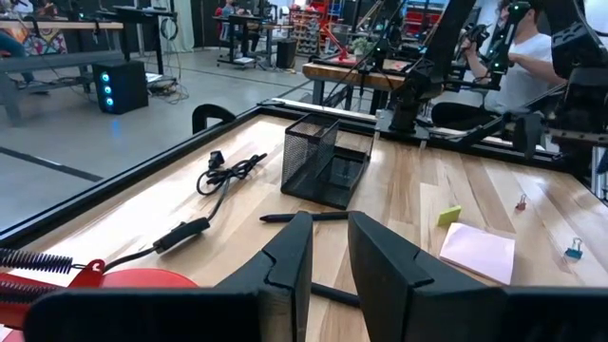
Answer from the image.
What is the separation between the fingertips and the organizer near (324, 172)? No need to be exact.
Distance is 0.41 m.
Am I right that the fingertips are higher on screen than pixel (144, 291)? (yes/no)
Yes.
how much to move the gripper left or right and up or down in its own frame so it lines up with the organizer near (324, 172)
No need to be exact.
Shift 0.02 m right and 0.12 m down.
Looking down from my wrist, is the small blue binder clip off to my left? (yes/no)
no
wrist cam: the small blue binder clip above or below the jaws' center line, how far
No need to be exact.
You need 0.16 m down.
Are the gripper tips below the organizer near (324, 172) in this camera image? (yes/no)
Yes.
